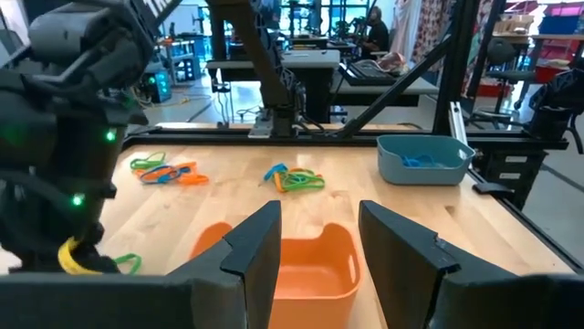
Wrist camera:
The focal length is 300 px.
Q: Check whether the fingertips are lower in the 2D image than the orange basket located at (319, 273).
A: No.
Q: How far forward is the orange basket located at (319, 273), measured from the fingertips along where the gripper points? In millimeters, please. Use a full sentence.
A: Looking down the gripper's axis, the fingertips are behind the orange basket located at (319, 273) by 168 mm.
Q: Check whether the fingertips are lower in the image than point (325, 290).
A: No.
